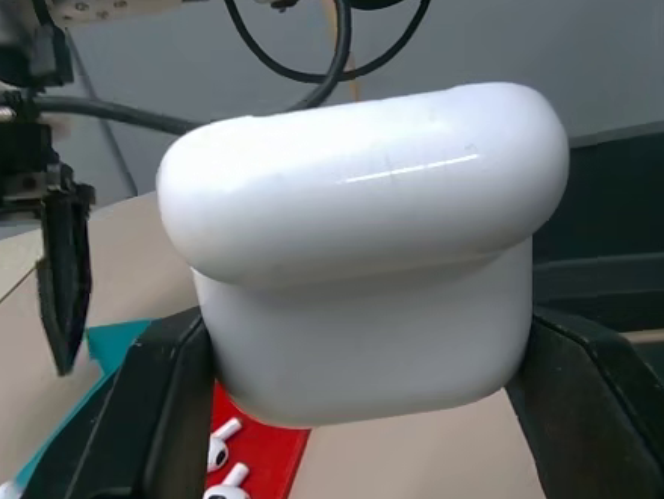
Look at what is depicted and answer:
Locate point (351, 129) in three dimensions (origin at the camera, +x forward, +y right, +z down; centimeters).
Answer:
(7.1, 0.2, -1.4)

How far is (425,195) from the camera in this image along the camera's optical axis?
69 millimetres

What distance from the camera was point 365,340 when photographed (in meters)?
0.08

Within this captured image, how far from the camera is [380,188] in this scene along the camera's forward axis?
6.9 cm

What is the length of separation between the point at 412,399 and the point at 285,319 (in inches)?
0.92

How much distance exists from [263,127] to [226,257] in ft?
0.05

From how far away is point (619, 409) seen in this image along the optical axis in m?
0.07

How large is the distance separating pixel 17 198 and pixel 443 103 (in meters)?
0.23

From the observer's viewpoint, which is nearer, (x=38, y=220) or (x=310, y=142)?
(x=310, y=142)

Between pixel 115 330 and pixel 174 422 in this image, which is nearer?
pixel 174 422

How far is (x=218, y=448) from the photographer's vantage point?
23.1 centimetres

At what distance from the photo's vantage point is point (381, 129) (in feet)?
0.23

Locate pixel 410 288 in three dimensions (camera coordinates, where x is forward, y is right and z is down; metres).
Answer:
(0.082, 0.011, 0.005)

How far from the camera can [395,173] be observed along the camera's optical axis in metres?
0.07

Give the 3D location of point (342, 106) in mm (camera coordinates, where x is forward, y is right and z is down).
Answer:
(75, 1, -18)

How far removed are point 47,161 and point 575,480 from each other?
0.25 m

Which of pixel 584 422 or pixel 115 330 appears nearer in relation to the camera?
pixel 584 422

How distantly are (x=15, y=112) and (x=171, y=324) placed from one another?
17.2cm

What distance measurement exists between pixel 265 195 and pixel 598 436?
0.05 metres

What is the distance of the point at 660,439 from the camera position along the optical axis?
6.2 centimetres

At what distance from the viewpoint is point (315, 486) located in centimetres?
21.1
